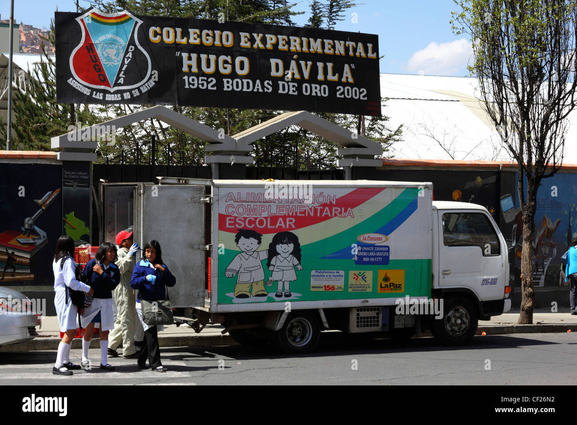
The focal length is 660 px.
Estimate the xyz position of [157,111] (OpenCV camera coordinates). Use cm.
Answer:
(-256, -197, 1288)

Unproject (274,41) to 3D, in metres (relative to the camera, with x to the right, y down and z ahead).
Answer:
(-0.29, -3.71, 14.34)

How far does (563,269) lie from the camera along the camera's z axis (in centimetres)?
1619

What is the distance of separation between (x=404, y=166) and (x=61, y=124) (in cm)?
1181

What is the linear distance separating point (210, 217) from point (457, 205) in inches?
169

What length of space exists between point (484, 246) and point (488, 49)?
4351 millimetres

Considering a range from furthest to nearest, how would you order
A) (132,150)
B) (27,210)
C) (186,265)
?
(132,150)
(27,210)
(186,265)

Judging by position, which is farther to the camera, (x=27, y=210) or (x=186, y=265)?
(x=27, y=210)

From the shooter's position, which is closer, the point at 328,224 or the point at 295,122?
the point at 328,224

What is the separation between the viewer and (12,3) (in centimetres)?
2227

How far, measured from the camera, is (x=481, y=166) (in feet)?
51.3

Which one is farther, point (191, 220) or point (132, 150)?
point (132, 150)

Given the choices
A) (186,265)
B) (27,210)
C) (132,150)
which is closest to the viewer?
(186,265)

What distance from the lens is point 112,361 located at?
9.45 m

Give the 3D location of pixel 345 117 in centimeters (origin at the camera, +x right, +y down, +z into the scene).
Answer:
(191, -319, 2211)

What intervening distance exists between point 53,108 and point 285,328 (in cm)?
1672

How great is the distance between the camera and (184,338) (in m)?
11.0

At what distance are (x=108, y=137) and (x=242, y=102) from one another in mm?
5138

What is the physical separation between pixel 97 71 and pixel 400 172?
270 inches

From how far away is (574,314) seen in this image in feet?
48.0

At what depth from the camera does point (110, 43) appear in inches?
518

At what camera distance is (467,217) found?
1109 centimetres

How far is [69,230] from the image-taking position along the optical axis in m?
12.6
